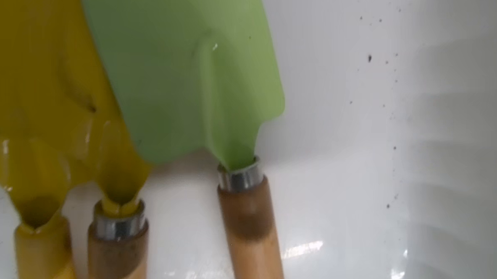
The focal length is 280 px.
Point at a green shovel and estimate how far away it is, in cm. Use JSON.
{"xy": [179, 44], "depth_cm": 10.0}
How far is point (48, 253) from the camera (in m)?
0.100
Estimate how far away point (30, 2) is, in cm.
8.8
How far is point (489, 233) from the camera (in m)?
0.122
